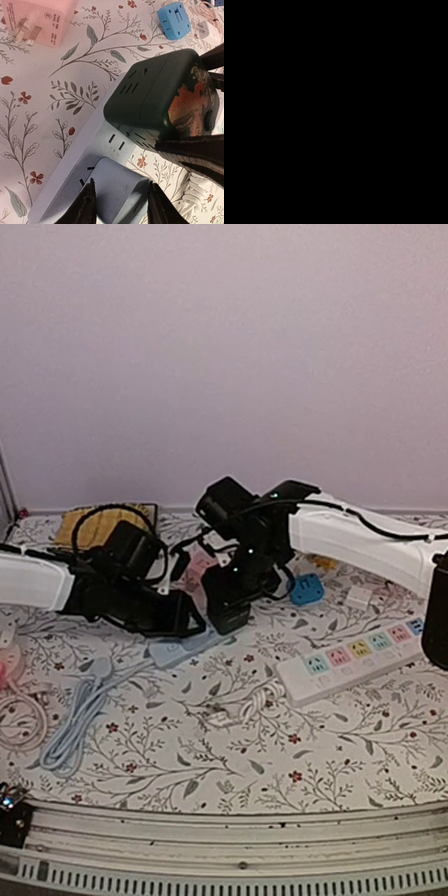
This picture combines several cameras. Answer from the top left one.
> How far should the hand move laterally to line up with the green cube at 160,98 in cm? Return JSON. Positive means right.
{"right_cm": 1.8}
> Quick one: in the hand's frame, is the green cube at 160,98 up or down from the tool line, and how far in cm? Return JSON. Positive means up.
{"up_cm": 6.0}
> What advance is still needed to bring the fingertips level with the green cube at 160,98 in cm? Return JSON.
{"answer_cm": 0.6}
